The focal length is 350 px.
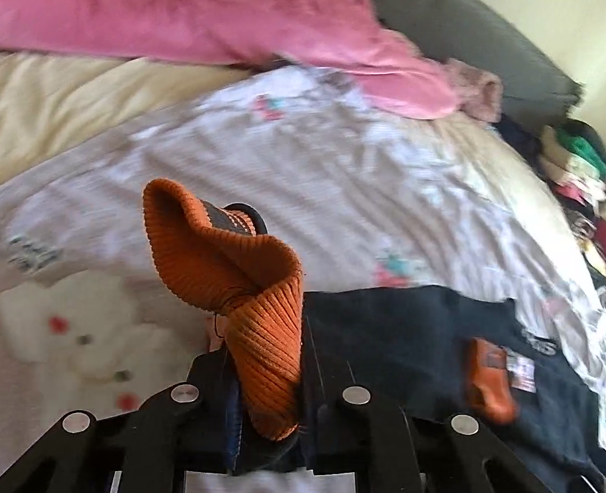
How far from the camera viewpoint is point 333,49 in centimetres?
68.6

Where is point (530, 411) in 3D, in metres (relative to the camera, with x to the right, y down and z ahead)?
(0.254, 0.178, 0.297)

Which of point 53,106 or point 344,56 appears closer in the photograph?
point 53,106

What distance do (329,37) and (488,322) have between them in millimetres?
640

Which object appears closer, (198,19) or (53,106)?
(53,106)

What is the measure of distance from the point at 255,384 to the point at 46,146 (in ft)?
1.093

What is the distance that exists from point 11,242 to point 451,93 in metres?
1.233

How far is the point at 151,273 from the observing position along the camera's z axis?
234 mm

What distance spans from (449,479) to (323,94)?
0.675m

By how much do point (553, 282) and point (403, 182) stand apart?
421 mm

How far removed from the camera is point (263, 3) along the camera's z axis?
0.617 meters

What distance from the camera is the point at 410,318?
1.008ft

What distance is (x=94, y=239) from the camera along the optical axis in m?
0.227

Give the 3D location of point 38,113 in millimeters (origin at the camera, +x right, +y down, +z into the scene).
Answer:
(-293, -151, 294)

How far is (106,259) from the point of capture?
0.222 meters

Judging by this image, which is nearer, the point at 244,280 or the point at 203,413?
the point at 203,413

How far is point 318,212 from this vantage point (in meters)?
0.364

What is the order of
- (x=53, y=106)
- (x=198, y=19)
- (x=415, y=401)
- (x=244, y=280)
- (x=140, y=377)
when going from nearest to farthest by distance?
(x=244, y=280)
(x=140, y=377)
(x=415, y=401)
(x=53, y=106)
(x=198, y=19)

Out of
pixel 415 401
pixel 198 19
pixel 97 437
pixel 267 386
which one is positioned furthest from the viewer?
pixel 198 19

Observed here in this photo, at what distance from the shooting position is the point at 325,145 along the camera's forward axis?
0.487m

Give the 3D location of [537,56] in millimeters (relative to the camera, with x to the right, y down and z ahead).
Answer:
(1450, -1115, 1551)

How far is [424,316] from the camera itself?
1.043 ft
